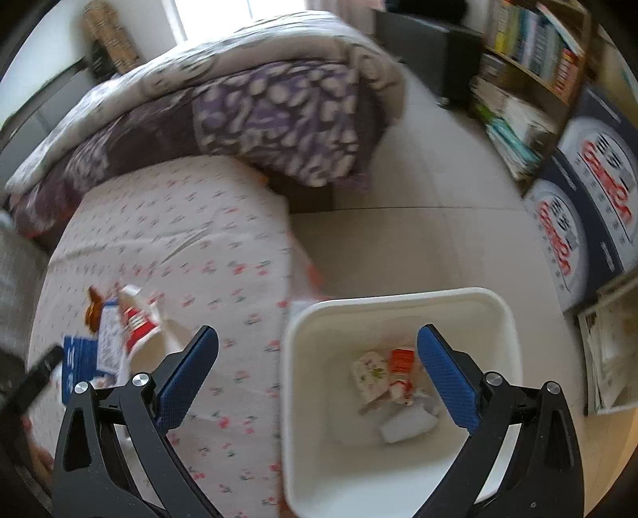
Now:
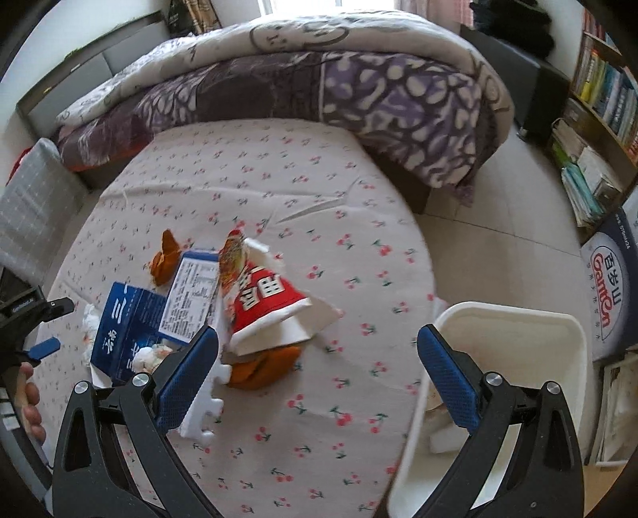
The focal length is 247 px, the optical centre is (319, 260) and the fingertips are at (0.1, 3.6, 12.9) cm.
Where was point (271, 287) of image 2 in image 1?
[136, 323]
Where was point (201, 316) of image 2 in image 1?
[118, 350]
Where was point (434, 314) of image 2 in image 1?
[289, 320]
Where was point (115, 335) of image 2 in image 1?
[72, 378]
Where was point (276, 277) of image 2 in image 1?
[141, 314]
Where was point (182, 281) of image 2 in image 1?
[105, 326]
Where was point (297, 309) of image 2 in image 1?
[151, 337]
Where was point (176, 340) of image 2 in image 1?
[107, 373]
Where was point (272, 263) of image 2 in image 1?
[138, 302]
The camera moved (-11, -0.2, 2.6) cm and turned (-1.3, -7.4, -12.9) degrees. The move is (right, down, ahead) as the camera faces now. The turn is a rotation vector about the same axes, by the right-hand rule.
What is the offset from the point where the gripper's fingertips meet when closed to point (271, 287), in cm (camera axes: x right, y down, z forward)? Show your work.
Match in image 1: (136, 323)
Lens distortion: too large to triangulate
Depth ≈ 15.9 cm
Right of the camera = (x − centre x) × depth / focal length = (271 − 319) × 15.9 / 247 = -3.1 cm
Down from the camera = (y − centre y) × depth / focal length = (287 − 260) × 15.9 / 247 = 1.7 cm
Offset = (right, down, depth) − fingertips = (-3.1, 1.7, 15.9) − (0.1, 3.6, 12.9) = (-3.2, -1.9, 3.0) cm
Would closing now pinch that exact spot? no
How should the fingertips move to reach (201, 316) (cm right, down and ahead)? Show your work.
Match in image 1: (118, 350)
Lens distortion: too large to triangulate
Depth ≈ 19.5 cm
Right of the camera ≈ -10.4 cm
Down from the camera ≈ 4.9 cm
Offset = (right, down, depth) − fingertips = (-10.4, 4.9, 19.5) − (0.1, 3.6, 12.9) = (-10.5, 1.3, 6.6) cm
Would closing now pinch that exact spot? no
